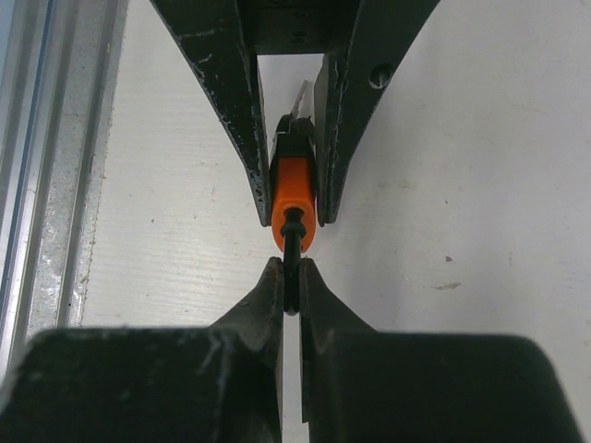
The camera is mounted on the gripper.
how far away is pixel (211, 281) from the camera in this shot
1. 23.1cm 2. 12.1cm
1
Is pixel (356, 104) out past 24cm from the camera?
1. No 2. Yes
1
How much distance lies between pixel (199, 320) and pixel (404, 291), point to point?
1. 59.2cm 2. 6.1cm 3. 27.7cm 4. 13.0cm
4
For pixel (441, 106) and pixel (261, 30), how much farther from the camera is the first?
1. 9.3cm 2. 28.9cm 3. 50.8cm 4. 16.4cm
1
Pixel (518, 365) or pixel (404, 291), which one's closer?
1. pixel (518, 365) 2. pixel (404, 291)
1
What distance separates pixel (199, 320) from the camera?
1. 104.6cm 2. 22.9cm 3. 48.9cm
2
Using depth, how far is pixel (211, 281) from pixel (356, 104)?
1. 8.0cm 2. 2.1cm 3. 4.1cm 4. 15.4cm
4
